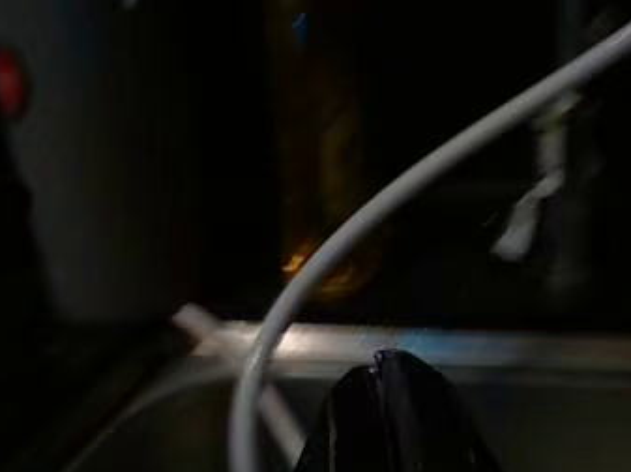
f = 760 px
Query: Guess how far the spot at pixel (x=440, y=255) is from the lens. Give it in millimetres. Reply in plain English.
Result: The range from the camera to the spot at pixel (x=440, y=255) is 534 mm.
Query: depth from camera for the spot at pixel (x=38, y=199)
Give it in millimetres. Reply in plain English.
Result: From where the picture was taken, the spot at pixel (x=38, y=199) is about 475 mm away.
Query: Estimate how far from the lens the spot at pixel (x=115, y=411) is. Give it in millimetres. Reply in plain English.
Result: The distance between the camera and the spot at pixel (x=115, y=411) comes out to 440 mm.
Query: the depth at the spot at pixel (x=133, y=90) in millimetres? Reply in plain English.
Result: Seen from the camera, the spot at pixel (x=133, y=90) lies at a depth of 447 mm.
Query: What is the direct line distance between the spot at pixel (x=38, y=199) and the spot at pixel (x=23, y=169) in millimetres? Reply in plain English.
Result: A straight line from the spot at pixel (x=38, y=199) to the spot at pixel (x=23, y=169) would be 20 mm long.
